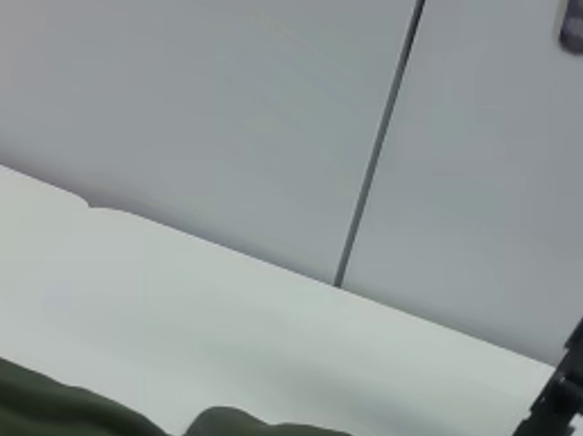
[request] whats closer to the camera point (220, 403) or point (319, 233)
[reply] point (220, 403)
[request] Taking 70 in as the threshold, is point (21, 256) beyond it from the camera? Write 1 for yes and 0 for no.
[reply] 0
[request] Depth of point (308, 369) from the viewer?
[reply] around 29.8 in
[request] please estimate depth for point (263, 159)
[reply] around 36.5 in
